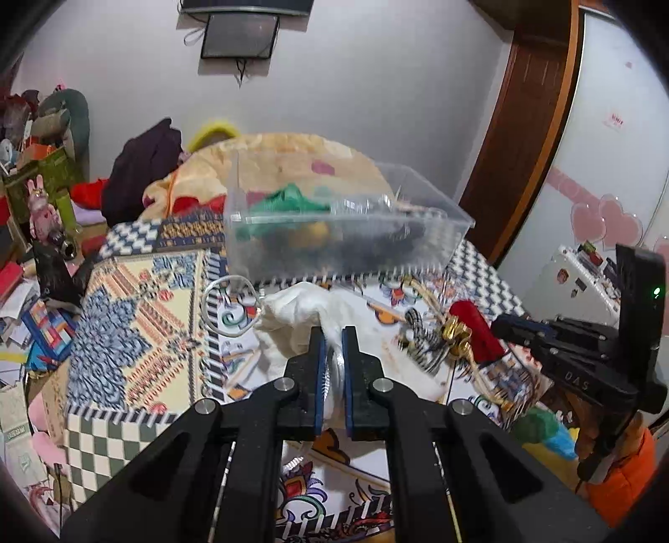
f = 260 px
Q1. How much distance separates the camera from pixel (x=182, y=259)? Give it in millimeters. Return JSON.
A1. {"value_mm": 234}

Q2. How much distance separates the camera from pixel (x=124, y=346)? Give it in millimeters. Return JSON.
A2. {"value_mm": 148}

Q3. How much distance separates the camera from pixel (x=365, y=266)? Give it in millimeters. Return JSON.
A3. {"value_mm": 259}

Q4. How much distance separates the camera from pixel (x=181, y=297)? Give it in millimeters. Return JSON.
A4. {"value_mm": 200}

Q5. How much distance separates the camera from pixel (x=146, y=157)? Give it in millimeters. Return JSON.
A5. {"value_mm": 594}

